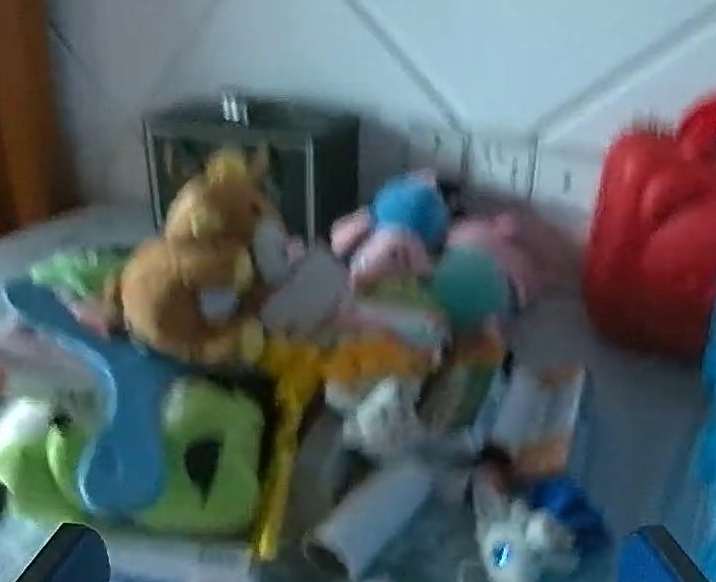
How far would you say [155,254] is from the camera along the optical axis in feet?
1.438

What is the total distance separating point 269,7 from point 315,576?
682mm

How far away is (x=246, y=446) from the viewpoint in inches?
16.16

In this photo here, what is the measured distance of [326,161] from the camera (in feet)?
2.382

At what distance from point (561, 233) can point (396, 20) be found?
33.4 cm

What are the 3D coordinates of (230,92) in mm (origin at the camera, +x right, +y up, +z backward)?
(-180, 283, -832)

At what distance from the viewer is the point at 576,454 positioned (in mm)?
472

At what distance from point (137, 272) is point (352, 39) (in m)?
0.454

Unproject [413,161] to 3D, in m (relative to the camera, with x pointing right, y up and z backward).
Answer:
(0.071, 0.167, -0.780)

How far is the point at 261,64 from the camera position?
796mm

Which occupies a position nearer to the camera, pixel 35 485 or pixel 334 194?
pixel 35 485

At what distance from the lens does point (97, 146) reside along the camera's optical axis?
38.15 inches

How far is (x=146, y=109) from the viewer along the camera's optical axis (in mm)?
899

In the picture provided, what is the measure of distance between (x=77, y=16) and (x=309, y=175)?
533 millimetres

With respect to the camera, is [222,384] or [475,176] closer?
[222,384]

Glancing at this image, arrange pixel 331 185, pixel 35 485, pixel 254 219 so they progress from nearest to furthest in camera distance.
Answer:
pixel 35 485
pixel 254 219
pixel 331 185

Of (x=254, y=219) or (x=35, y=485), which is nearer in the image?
(x=35, y=485)

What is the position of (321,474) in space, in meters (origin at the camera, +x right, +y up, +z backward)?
(-0.026, -0.127, -0.416)

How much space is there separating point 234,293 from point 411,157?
15.88 inches

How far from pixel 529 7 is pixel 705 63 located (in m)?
0.214

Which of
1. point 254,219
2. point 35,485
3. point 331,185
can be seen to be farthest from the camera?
point 331,185

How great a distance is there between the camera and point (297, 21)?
749 millimetres

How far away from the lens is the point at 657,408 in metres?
0.559
